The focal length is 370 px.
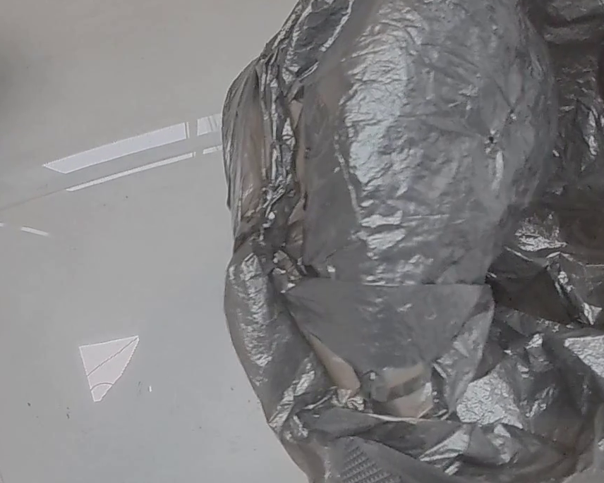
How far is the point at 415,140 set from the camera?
0.09m

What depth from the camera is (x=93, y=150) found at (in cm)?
29.9

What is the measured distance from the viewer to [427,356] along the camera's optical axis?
89 mm

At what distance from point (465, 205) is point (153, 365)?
11.55 inches

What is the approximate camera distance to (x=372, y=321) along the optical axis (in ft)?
0.28

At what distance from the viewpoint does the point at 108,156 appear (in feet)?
0.99

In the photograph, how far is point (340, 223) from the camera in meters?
0.09

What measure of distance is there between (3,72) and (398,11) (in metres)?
0.40

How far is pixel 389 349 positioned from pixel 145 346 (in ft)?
0.90

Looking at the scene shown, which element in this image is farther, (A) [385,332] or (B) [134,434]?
(B) [134,434]

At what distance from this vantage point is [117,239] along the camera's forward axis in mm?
299

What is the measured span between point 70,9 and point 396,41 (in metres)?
0.39

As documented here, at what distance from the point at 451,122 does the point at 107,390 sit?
331 mm

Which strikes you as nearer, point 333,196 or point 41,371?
point 333,196

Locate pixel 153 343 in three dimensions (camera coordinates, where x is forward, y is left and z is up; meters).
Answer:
(0.301, 0.128, -0.092)

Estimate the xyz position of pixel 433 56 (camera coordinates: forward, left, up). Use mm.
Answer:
(92, -36, 46)

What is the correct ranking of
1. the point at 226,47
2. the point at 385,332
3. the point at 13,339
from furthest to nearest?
the point at 226,47
the point at 13,339
the point at 385,332

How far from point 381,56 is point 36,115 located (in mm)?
348

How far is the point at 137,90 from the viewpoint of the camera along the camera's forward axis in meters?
0.31

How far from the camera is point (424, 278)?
0.294 ft

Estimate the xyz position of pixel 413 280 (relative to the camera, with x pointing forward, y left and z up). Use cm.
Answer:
(8.8, -2.6, -0.9)

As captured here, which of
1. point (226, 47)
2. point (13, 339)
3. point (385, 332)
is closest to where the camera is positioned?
point (385, 332)
